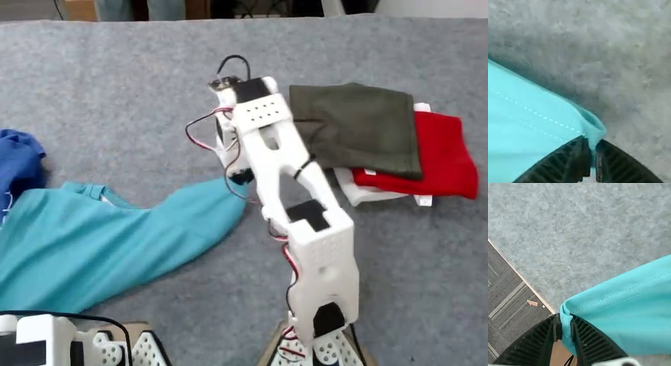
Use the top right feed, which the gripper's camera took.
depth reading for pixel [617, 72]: 15.5 cm
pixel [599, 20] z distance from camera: 14.1 cm
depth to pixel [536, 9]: 14.3 cm
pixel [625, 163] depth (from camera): 10.9 cm
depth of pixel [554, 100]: 15.9 cm
